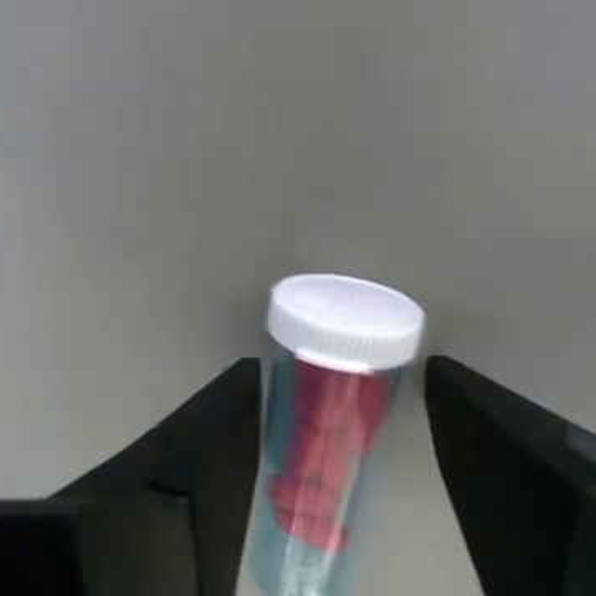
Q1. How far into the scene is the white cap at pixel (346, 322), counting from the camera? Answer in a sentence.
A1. That's 3.4 inches.

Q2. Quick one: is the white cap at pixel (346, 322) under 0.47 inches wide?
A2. No.

